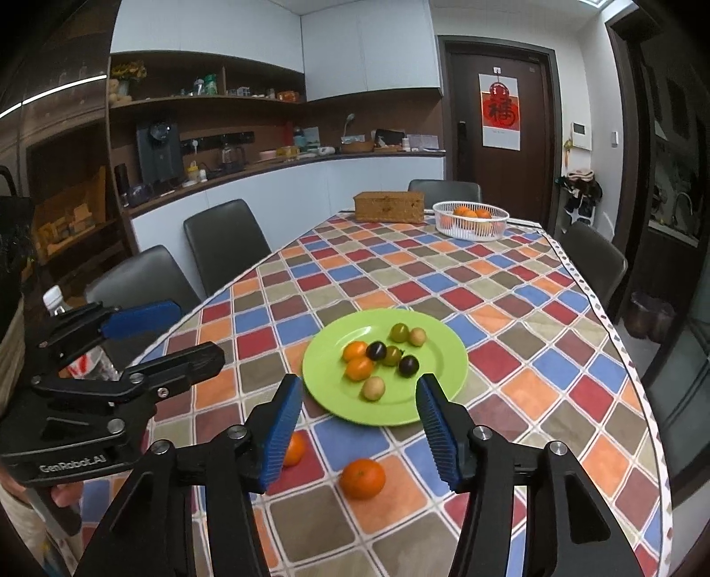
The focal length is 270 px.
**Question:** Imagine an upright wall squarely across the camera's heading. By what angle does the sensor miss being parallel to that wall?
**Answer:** 29 degrees

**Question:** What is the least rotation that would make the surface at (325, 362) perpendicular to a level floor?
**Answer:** 71 degrees

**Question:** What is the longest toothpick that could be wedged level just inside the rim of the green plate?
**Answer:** 19 cm

